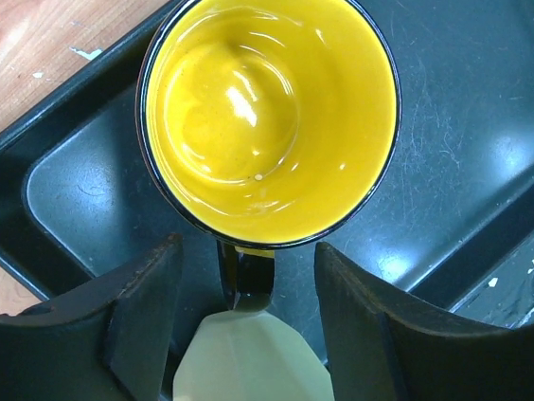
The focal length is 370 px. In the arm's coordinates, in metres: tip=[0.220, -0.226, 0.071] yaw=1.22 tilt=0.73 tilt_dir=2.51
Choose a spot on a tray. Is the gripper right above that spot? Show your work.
Tray: at (65, 204)
Spot straight below the gripper: (247, 244)
Offset right in the image ~ -0.080 m
Offset up in the image ~ 0.007 m
Image right, in the arm's axes = (cos(yaw), sin(yaw)) = (cos(1.22), sin(1.22)) = (0.344, 0.939)
Image up, in the arm's axes = (-sin(yaw), cos(yaw)) = (-0.939, 0.344)
Move = offset right * image right + offset up * image up = -0.080 * (0.344, 0.939) + 0.007 * (-0.939, 0.344) = (-0.034, -0.073) m
Target = tip + move = (0.220, -0.226) + (-0.034, -0.073) = (0.186, -0.299) m
Length of the move = sqrt((-0.034)**2 + (-0.073)**2) = 0.081 m
Lined up (within 0.02 m)? 0.081 >= 0.02, so no
